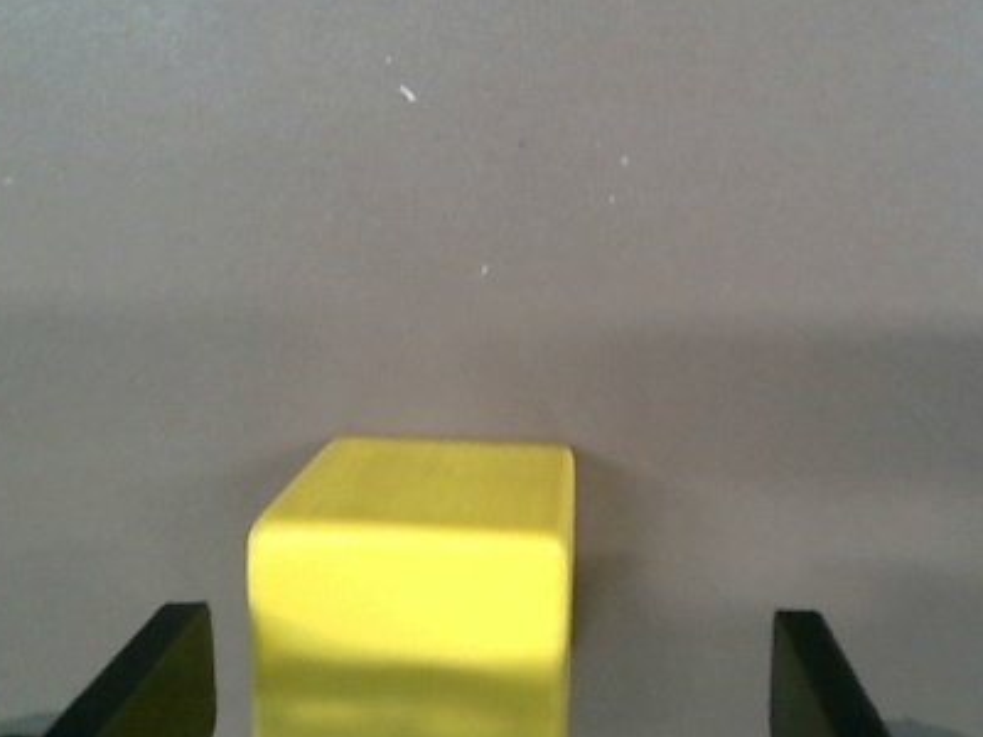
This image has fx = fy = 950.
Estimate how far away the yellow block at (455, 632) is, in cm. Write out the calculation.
Physical size ≈ 4.8 cm
Edges: (253, 625), (568, 636)
Apparent size = √((568 − 253)² + (636 − 625)²) = 315 px
Depth = focal length × physical size ÷ apparent size = 950 × 4.8 ÷ 315 = 14.5 cm
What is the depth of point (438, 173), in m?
0.183
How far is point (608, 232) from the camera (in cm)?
18.4
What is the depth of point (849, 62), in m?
0.178
